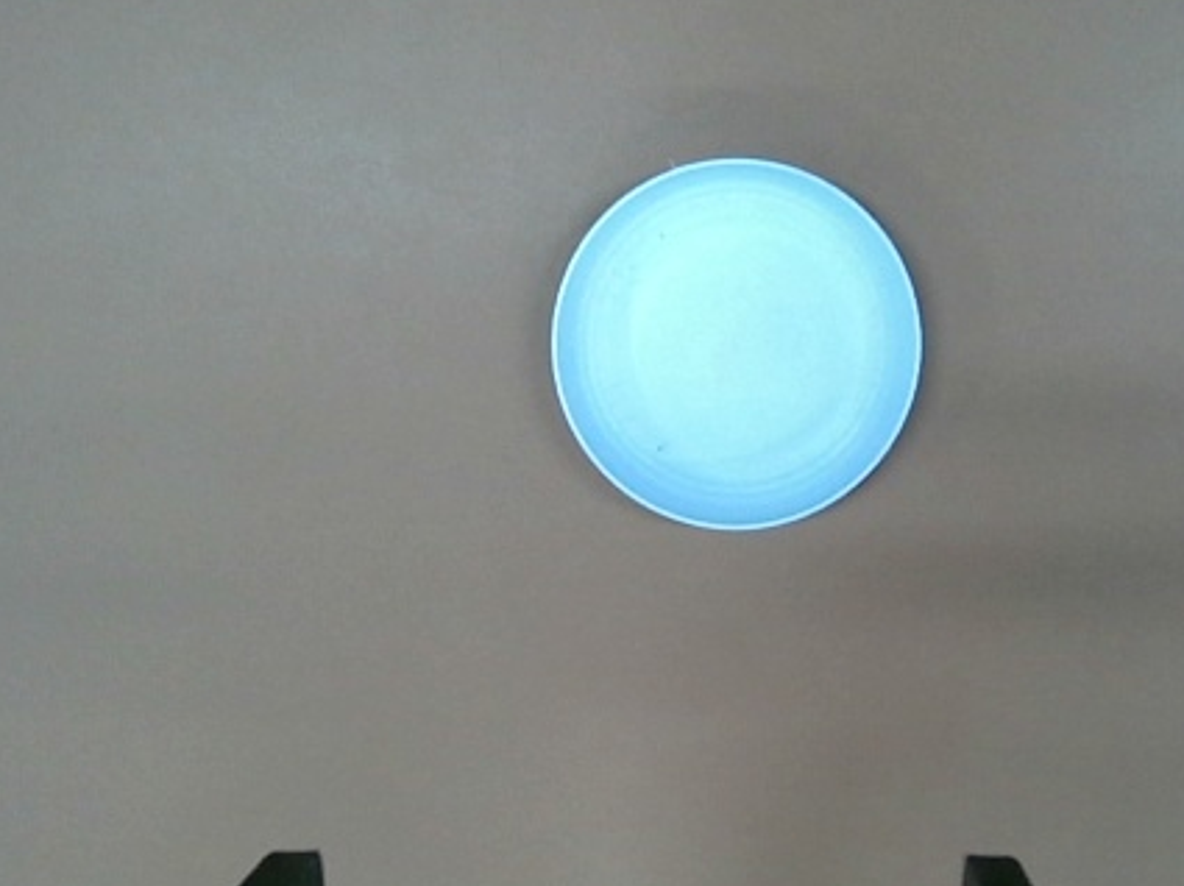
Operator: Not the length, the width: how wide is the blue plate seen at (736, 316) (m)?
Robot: 0.200
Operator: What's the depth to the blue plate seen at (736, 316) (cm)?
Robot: 60.2
